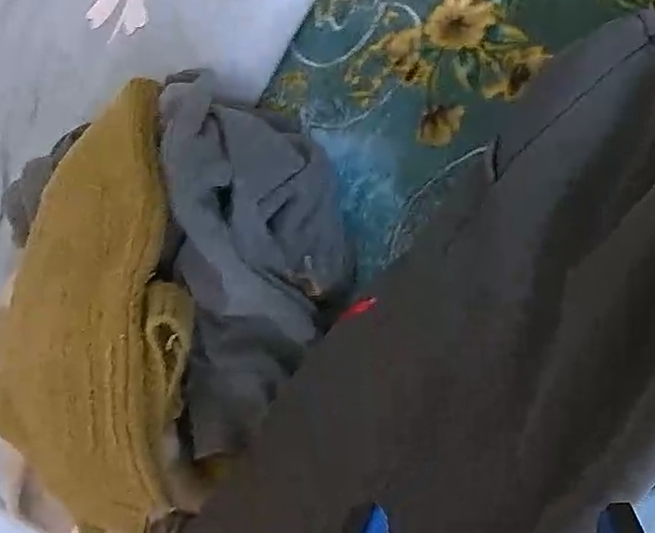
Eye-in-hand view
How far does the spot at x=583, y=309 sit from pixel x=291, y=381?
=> 194 millimeters
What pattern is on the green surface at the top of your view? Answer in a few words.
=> Yellow flowers and pale swirls
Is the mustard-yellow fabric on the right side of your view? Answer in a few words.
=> No, it's on the left.
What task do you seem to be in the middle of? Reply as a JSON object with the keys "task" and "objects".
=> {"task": "handling or sorting pieces of cloth", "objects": ["dark gray-brown cloth", "mustard-yellow cloth", "crumpled gray cloth"]}
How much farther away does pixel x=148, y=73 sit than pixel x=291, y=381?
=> 92 millimeters
